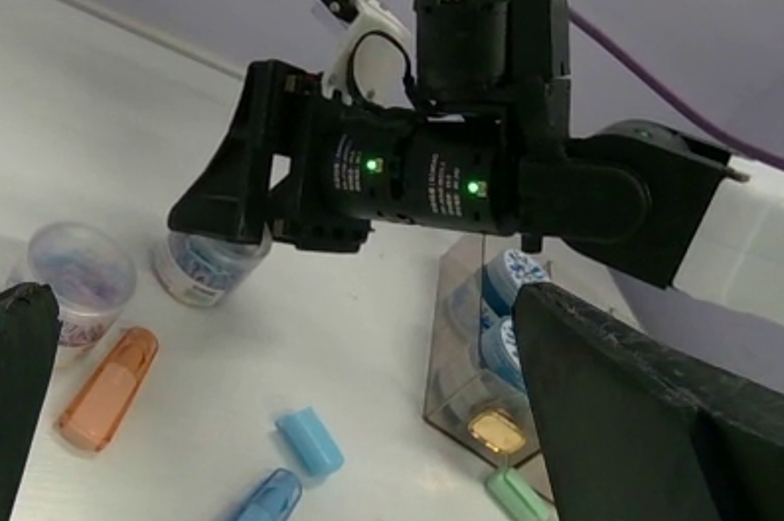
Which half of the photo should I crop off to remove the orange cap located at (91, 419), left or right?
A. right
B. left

B.

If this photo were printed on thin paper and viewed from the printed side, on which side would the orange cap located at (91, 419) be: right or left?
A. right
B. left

B.

